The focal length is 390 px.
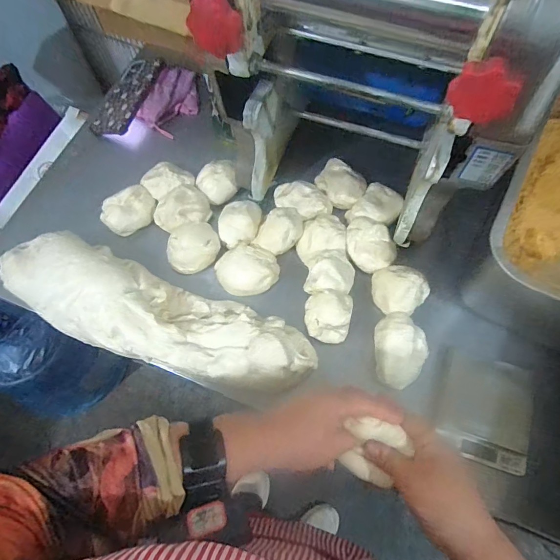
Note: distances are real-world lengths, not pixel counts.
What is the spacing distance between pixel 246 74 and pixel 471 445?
1.591ft

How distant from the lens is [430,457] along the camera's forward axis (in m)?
0.34

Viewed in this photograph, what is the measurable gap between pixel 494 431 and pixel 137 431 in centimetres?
40.1

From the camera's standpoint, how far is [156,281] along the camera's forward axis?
51.1cm

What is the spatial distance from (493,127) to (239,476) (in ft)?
1.18

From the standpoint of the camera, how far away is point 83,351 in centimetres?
107.1

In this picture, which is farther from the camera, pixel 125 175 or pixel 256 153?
pixel 125 175

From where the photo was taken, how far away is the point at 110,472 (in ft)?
0.97

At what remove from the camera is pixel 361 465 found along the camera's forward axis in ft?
1.20

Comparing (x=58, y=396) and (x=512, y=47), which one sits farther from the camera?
(x=58, y=396)

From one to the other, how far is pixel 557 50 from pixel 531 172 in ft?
0.94

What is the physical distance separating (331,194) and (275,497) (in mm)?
968

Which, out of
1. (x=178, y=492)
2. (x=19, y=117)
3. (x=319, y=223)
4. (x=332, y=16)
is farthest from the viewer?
(x=19, y=117)

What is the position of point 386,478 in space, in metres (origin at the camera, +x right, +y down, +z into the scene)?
(0.100, 0.186, 0.363)

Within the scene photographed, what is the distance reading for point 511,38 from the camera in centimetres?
25.9

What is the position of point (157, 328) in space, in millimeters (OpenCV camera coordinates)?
(-146, 58, 462)

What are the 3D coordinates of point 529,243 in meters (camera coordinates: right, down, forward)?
(0.302, -0.045, 0.467)

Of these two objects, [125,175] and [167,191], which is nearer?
[167,191]

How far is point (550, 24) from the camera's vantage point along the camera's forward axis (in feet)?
0.81

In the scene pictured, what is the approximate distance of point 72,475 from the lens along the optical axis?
0.29 meters

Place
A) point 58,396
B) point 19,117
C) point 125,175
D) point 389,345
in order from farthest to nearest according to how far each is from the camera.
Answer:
point 58,396
point 19,117
point 125,175
point 389,345

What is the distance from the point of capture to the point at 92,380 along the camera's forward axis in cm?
115.4

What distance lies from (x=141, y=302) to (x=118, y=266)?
0.232 feet
